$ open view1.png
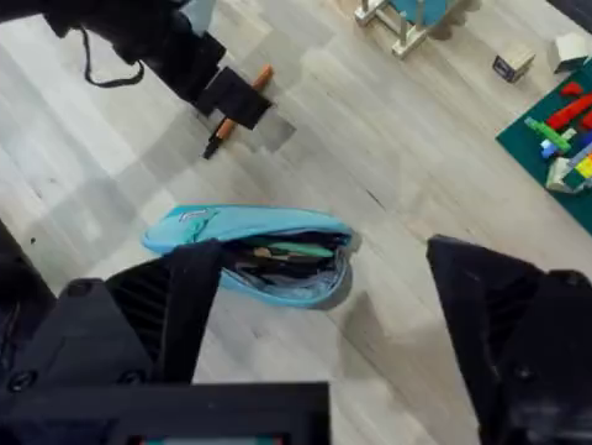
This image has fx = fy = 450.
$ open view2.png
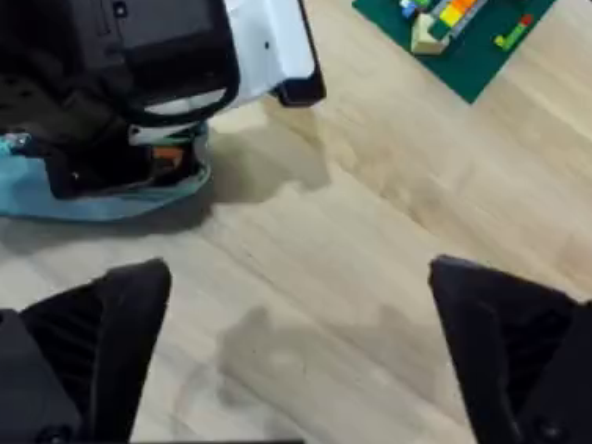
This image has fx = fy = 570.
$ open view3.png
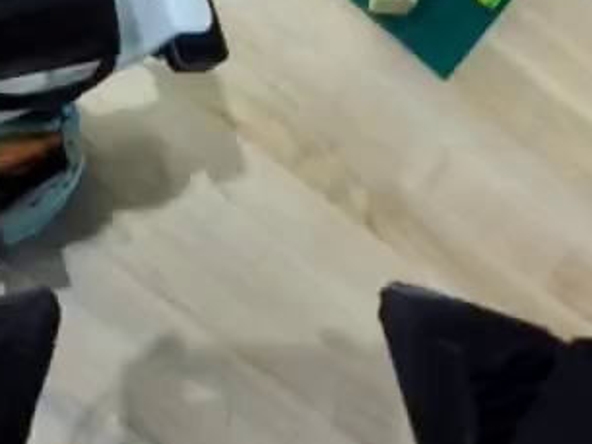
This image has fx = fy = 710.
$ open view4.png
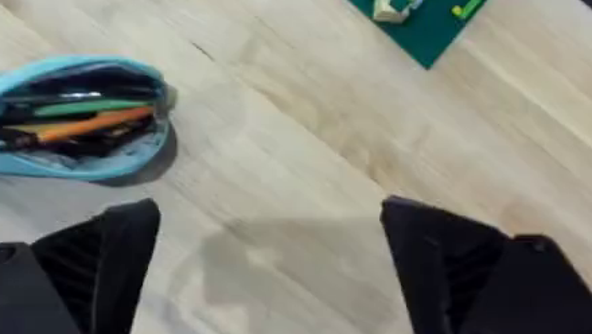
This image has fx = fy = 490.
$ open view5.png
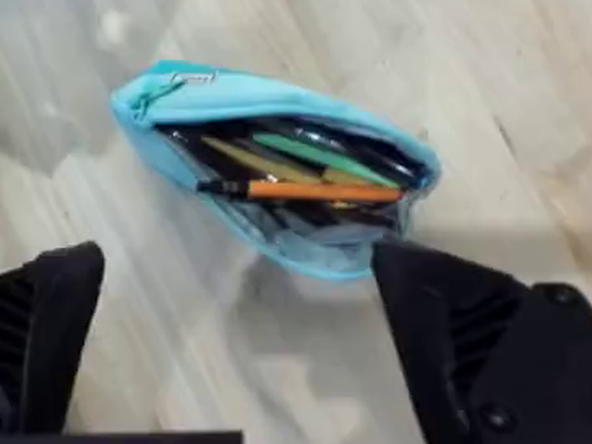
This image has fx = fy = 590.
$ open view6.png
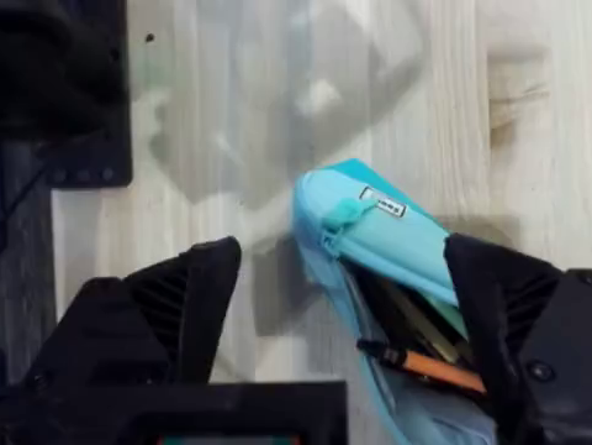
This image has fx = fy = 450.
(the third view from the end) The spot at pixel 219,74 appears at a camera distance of 52.1cm.
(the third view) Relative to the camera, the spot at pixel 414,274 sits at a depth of 56.1cm.
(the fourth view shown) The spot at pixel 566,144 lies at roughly 56.9cm from the camera.
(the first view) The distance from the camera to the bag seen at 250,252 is 48.6cm.
